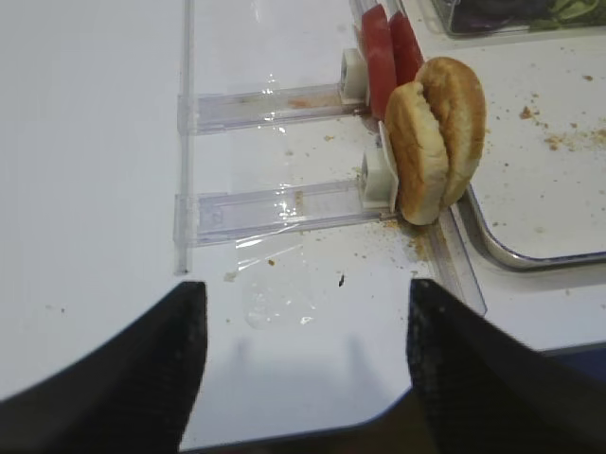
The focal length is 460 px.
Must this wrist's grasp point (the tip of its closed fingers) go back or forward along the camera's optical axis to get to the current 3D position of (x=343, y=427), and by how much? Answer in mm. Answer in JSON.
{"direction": "forward", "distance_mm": 131}

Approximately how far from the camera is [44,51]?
436mm

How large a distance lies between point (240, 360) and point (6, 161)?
248mm

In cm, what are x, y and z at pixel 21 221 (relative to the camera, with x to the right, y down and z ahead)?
(-20.1, 1.2, 33.2)

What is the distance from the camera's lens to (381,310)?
0.286 metres

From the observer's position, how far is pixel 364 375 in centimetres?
26.6

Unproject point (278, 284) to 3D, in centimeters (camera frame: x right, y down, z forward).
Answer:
(-1.6, 5.1, 29.9)

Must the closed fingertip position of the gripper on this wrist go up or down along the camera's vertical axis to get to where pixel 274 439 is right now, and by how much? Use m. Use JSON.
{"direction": "down", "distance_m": 0.098}

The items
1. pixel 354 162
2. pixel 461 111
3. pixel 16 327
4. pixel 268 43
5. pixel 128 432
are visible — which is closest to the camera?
pixel 128 432

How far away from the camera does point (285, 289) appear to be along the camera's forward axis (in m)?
0.296

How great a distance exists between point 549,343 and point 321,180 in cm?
17.8

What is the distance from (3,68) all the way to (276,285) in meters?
0.335

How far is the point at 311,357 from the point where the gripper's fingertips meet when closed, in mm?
164

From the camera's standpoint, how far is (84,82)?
16.19 inches

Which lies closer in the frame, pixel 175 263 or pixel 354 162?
pixel 175 263

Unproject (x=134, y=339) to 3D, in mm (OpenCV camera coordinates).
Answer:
(-32, 25, 87)

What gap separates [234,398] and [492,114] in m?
0.282

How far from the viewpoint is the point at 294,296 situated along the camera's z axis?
29.3 centimetres

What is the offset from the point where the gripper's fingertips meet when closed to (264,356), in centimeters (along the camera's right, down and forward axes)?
(-2.4, 6.1, 15.3)

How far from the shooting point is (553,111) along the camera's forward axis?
36.9 cm

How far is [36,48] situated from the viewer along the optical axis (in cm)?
43.9

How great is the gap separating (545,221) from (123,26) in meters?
0.410

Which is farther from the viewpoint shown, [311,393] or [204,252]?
[204,252]

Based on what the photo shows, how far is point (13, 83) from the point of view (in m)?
0.414

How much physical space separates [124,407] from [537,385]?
0.203 feet

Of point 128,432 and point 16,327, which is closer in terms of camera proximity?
point 128,432

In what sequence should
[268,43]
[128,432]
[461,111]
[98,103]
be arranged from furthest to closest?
1. [268,43]
2. [98,103]
3. [461,111]
4. [128,432]
